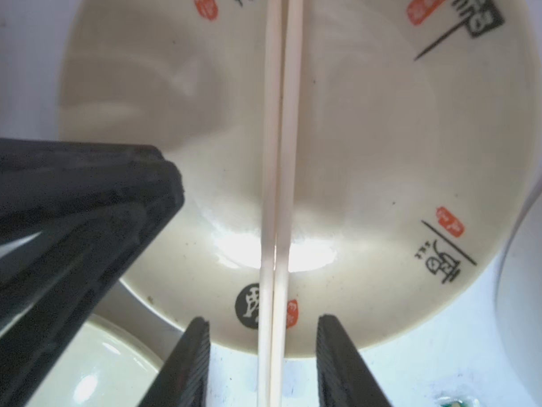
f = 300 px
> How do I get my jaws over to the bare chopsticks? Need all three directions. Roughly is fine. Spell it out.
Right by one centimetre, up by six centimetres and forward by three centimetres
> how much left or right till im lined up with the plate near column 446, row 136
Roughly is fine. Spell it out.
Right by seven centimetres
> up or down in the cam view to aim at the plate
Up
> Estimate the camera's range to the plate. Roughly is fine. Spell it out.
Ten centimetres
